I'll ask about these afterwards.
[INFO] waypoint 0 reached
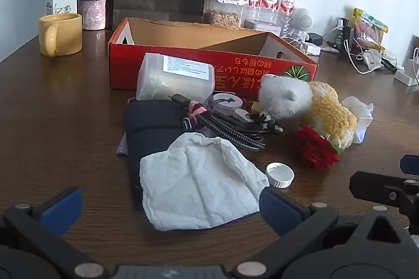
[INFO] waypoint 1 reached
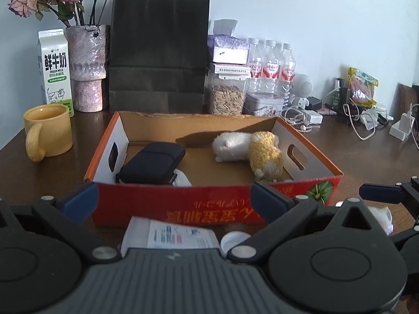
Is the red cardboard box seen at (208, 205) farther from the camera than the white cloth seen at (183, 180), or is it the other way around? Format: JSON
{"answer": "white cloth"}
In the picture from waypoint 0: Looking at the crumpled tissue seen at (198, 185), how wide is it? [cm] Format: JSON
{"answer_cm": 7.8}
